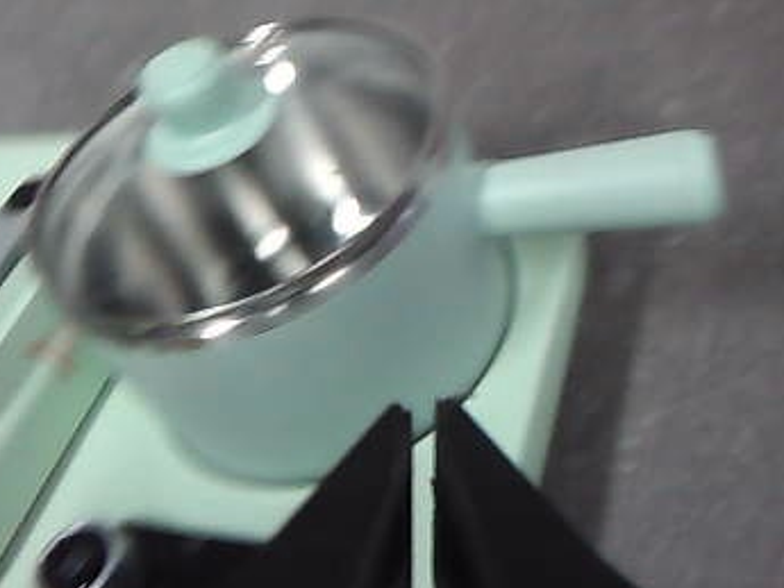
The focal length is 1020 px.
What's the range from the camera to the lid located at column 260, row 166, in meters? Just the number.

0.343

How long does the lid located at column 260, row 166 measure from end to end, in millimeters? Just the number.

150

